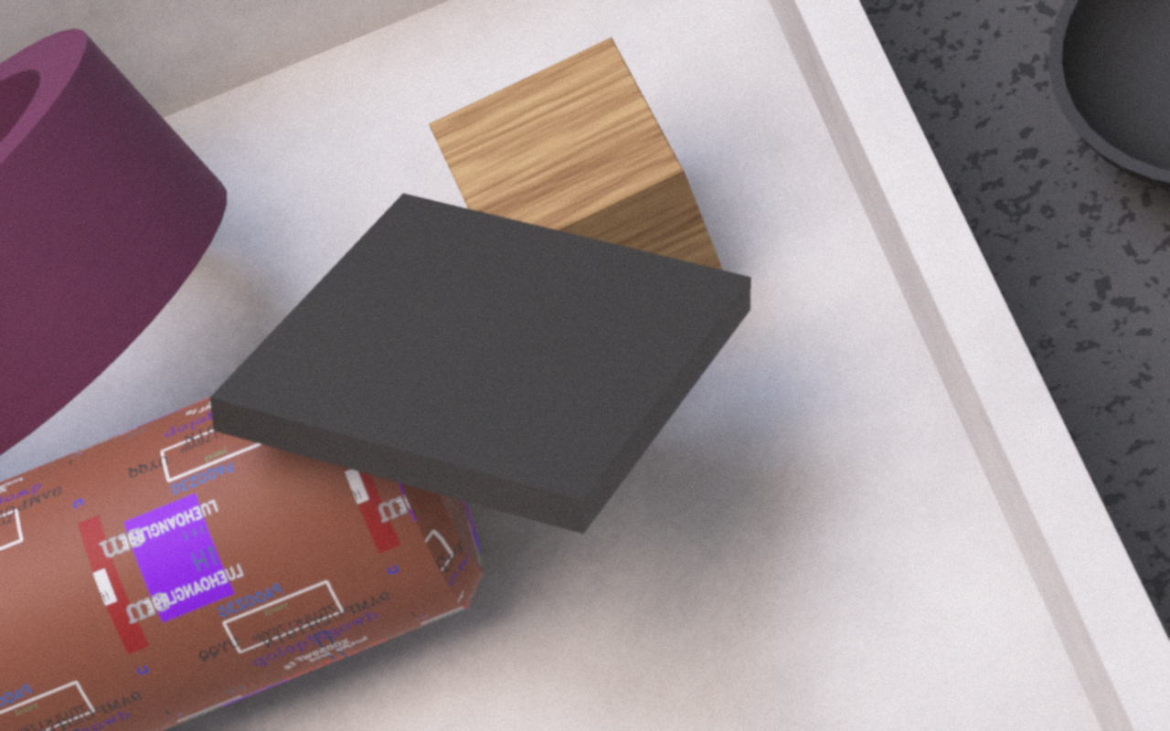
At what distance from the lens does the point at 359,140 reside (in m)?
0.792

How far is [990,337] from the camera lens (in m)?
0.615

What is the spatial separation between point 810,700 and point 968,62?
17.4 cm

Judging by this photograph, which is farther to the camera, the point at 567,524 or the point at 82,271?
the point at 82,271

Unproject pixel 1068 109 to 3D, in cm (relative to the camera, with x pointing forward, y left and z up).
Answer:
(71.2, -10.7, 5.7)

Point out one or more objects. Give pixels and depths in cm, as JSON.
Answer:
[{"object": "tile", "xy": [485, 360], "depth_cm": 65.0}]

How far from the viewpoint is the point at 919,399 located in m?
0.700

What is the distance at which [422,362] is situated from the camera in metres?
0.650

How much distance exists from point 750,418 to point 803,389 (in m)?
0.013

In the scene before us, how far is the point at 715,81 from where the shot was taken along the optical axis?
0.771 m

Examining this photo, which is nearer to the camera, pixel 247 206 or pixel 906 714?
pixel 906 714

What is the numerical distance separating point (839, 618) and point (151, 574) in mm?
143

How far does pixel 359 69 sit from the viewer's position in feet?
2.645

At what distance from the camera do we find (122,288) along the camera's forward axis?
696mm

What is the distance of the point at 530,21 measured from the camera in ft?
2.624

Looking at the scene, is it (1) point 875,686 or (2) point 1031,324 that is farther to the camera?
(2) point 1031,324

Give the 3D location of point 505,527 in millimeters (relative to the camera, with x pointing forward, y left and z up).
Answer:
(710, 18, -36)

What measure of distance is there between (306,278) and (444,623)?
110 millimetres
